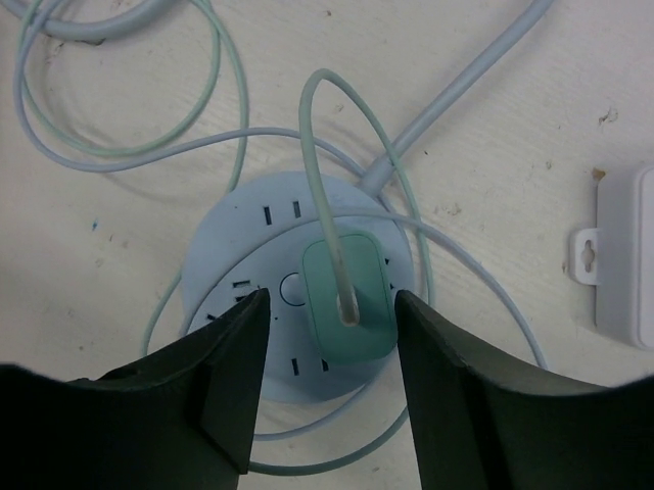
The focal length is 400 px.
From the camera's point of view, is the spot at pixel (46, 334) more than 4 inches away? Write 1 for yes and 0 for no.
1
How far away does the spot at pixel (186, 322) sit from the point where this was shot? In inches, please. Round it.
Looks like 7 inches.
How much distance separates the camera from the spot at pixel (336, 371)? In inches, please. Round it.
Its depth is about 7 inches.
